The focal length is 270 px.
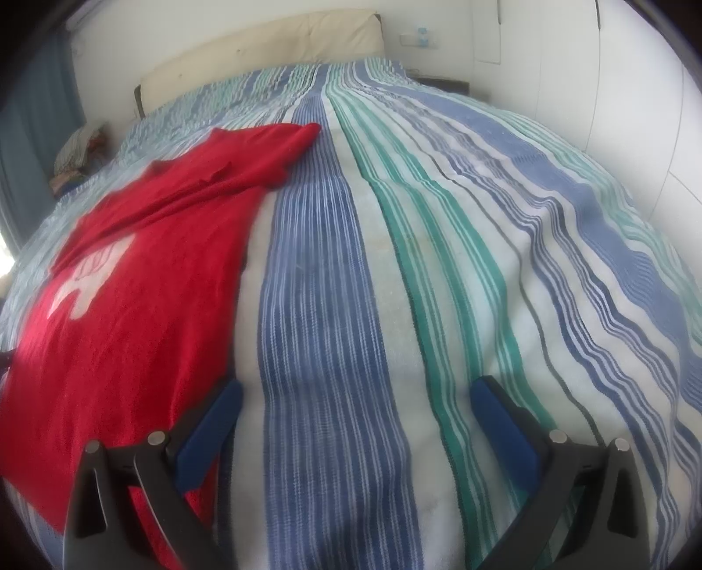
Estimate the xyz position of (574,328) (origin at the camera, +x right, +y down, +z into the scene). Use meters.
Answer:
(0.099, 0.012, 0.091)

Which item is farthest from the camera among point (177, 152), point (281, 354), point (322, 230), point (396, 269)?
point (177, 152)

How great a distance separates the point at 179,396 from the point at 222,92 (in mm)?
1588

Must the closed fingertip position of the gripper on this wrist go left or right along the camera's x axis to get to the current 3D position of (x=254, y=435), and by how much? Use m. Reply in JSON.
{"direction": "left", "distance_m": 0.035}

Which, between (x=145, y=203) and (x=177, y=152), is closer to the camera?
(x=145, y=203)

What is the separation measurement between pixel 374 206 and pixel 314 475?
0.456ft

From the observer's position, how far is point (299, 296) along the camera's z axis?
114 millimetres

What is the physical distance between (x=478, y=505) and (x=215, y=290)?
0.443 feet

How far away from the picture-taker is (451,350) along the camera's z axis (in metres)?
0.089

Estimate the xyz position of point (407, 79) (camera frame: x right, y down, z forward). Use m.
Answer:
(0.200, -0.829, 0.741)

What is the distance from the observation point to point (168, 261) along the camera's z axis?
5.33 inches

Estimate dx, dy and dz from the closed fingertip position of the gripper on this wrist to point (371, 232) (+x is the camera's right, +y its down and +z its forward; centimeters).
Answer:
(0.8, -7.2, 0.7)

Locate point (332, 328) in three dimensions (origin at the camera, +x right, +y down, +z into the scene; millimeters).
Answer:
(-8, 11, 102)

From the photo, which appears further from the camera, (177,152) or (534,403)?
(177,152)

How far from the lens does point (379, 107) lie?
322mm

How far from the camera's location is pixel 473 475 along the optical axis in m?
0.065

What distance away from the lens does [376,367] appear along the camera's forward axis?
0.296 ft

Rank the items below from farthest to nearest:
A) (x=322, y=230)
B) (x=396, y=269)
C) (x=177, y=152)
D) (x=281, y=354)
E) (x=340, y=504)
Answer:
(x=177, y=152)
(x=322, y=230)
(x=396, y=269)
(x=281, y=354)
(x=340, y=504)

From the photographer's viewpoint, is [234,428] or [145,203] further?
[145,203]

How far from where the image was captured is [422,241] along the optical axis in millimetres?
128

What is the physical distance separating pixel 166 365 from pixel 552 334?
16.3cm

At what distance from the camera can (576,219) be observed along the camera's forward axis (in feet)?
0.438

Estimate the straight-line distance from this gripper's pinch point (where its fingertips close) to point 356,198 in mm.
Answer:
105

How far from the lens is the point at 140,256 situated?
0.485ft

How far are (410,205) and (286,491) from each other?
0.153 meters

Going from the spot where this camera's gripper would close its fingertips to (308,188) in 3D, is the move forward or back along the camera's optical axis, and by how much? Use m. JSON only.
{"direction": "forward", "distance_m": 0.047}
